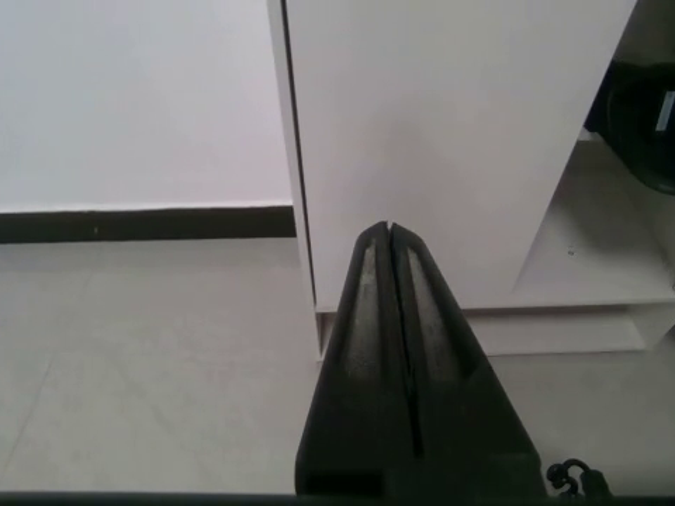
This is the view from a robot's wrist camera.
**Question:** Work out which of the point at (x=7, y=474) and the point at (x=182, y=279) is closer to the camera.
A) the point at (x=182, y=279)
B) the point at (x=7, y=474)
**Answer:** B) the point at (x=7, y=474)

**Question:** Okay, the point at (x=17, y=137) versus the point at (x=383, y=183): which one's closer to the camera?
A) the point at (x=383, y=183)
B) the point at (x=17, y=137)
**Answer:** A) the point at (x=383, y=183)

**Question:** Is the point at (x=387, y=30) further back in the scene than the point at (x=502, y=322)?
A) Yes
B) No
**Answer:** B) No

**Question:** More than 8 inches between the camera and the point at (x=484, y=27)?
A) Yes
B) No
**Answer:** A) Yes

